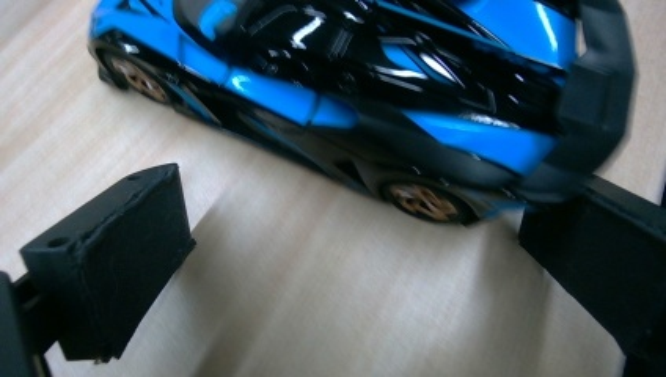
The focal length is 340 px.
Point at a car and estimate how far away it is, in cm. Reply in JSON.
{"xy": [442, 99], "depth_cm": 6.9}
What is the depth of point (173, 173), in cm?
7.7
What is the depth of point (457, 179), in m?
0.068
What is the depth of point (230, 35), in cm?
7.8
